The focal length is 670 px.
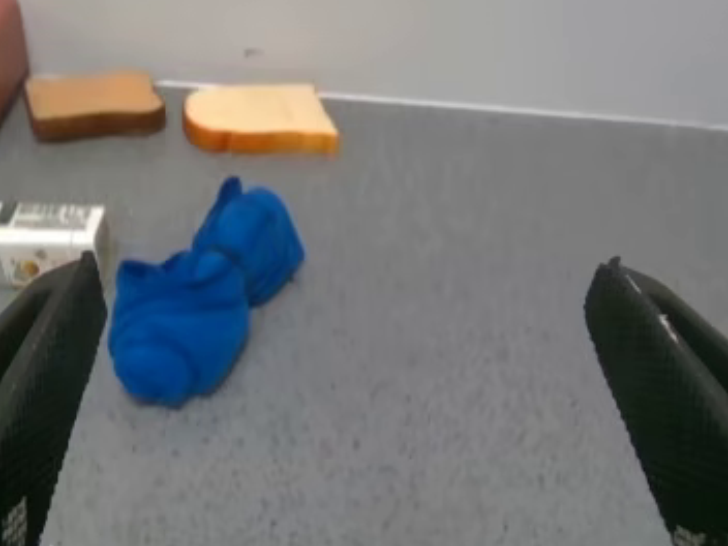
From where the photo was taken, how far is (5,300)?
15.85 inches

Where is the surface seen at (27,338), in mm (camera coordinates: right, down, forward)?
(-49, 9, 92)

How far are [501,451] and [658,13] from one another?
0.522 metres

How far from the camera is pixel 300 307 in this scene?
1.439ft

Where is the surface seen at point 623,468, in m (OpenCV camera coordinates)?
(0.140, 0.106, 0.374)

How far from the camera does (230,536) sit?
0.304 metres

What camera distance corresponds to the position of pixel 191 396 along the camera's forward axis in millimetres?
363

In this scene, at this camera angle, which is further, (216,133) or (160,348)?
(216,133)

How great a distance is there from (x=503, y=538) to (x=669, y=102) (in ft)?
1.917

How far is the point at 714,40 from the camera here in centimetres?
71.9

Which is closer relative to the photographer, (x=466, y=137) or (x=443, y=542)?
(x=443, y=542)

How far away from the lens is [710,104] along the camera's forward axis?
29.92 inches

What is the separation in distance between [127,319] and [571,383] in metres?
0.266

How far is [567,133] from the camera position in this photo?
27.93 inches

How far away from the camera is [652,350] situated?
106mm

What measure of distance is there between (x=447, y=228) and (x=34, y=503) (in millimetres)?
470

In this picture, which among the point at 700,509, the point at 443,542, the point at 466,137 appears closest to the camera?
the point at 700,509

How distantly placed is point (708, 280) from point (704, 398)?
0.489 meters

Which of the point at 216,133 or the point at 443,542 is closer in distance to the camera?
the point at 443,542

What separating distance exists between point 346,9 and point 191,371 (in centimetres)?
44.3

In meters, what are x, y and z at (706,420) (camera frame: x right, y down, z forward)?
(0.044, 0.019, 0.092)

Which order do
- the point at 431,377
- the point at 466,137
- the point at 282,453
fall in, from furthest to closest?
the point at 466,137, the point at 431,377, the point at 282,453

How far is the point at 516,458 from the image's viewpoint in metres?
0.369
